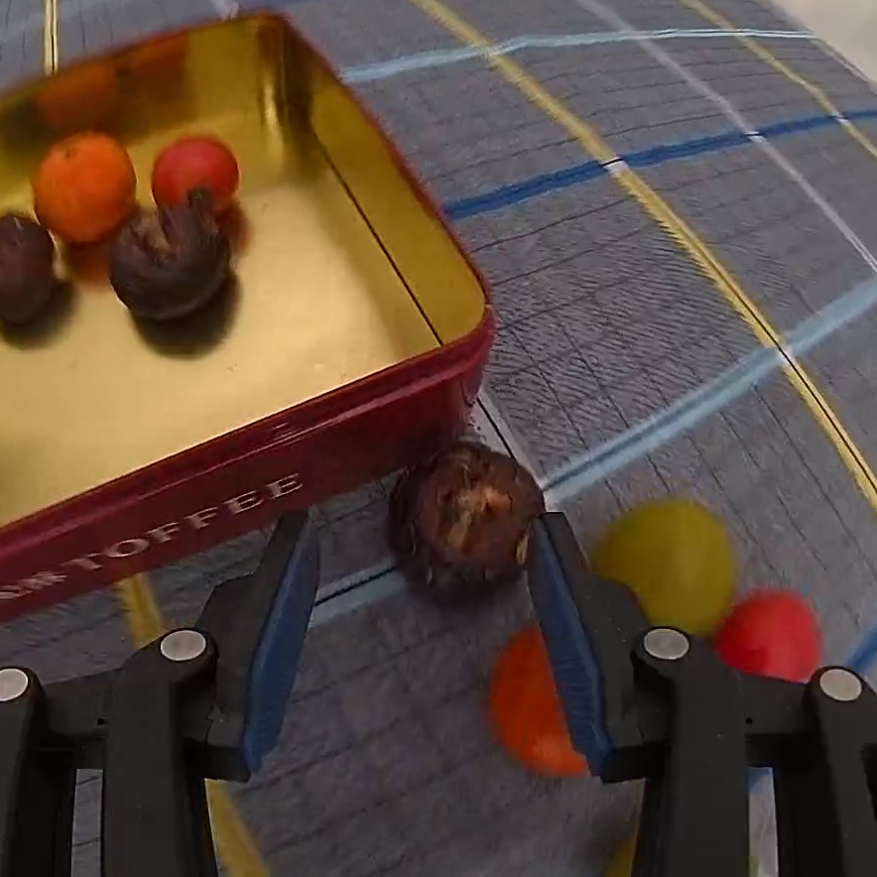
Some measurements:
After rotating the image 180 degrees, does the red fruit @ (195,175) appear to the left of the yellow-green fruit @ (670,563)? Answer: no
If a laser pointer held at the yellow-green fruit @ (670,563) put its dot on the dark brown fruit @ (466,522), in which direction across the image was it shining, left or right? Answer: left
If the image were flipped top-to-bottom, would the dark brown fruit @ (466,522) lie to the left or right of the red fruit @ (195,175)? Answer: right
